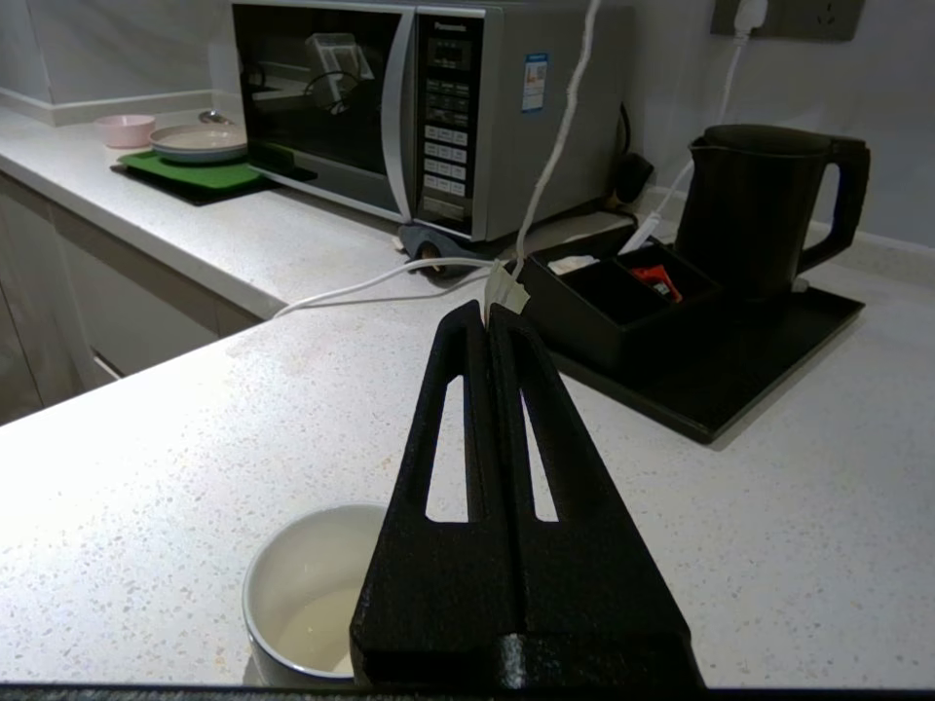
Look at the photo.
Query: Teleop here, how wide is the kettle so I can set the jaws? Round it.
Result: 0.17 m.
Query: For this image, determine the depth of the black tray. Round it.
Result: 0.56 m.
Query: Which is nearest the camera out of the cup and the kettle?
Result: The cup.
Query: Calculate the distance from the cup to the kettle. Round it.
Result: 0.54 m.
